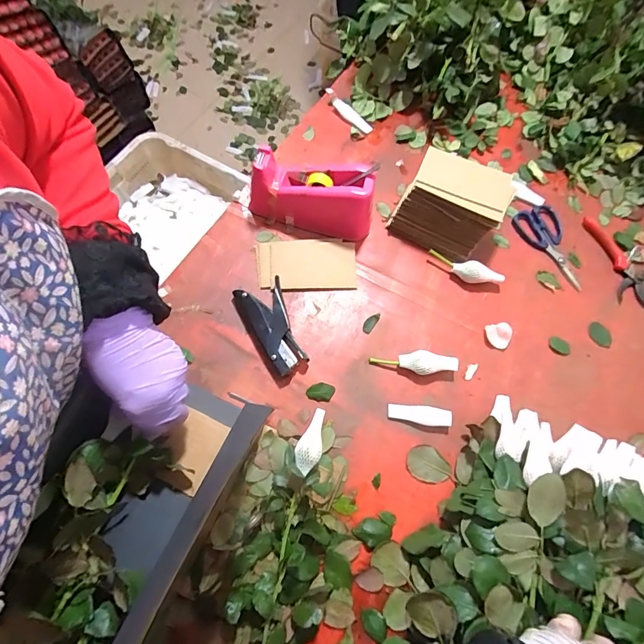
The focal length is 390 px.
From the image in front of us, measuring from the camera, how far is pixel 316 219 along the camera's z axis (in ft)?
2.078

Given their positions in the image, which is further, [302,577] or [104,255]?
[302,577]

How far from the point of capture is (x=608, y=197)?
2.343 feet

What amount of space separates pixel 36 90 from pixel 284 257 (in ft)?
1.205

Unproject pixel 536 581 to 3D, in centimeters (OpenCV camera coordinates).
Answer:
(22.8, 27.6, 41.4)

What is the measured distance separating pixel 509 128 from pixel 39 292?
848 mm

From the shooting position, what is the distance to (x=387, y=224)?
662mm

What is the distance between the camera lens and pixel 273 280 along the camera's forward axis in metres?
0.612

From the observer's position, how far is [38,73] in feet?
1.045

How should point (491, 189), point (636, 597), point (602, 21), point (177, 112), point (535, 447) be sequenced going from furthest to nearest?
point (177, 112)
point (602, 21)
point (491, 189)
point (535, 447)
point (636, 597)

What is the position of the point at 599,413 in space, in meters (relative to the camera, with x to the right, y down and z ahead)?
(0.400, 0.132, 0.562)

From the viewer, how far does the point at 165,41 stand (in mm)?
1839

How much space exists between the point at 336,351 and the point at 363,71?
60.4 centimetres

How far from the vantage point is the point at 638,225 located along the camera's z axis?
694 millimetres

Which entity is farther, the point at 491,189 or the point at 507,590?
the point at 491,189

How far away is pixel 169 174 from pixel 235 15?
1188 mm

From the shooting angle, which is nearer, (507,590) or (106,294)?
(106,294)

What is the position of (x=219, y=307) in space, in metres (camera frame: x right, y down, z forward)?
(-0.158, -0.023, 0.604)

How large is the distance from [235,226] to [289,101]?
1.419m

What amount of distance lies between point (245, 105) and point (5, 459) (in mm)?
1853

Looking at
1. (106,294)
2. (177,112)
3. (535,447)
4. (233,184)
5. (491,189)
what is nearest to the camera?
(106,294)

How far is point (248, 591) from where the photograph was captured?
441mm

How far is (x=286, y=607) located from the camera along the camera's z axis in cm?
45.0
